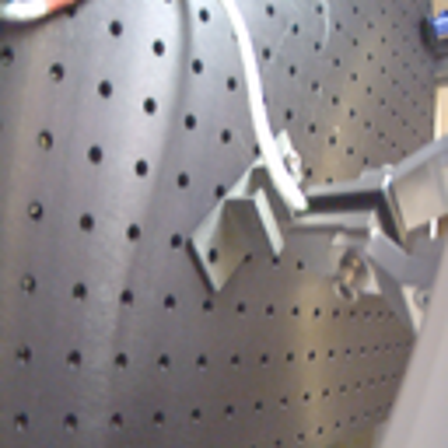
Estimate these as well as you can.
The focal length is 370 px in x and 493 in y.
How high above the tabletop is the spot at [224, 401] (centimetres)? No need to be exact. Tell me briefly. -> The spot at [224, 401] is 0 cm above the tabletop.
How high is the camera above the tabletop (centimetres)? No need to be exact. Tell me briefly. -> The lens's height over the tabletop is 17 cm.
